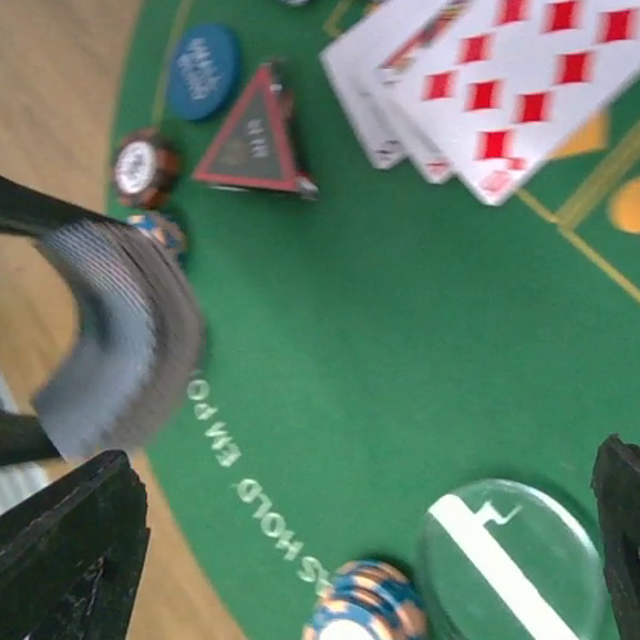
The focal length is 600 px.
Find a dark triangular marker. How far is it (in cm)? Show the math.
Position in the image: (251, 153)
Opposite edges: (254, 189), (268, 64)
Apparent size = √((268 − 254)² + (189 − 64)²) = 126 px
Real size ≈ 5.5 cm
Depth = focal length × real size / apparent size = 600 × 5.5 / 126 = 26.2 cm
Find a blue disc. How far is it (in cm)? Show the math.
Position in the image: (204, 69)
Opposite edges: (192, 119), (216, 23)
Apparent size = √((216 − 192)² + (119 − 23)²) = 99 px
Real size ≈ 4.7 cm
Depth = focal length × real size / apparent size = 600 × 4.7 / 99 = 28.5 cm
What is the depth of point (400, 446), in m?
0.223
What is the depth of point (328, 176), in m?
0.250
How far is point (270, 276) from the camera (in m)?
0.263
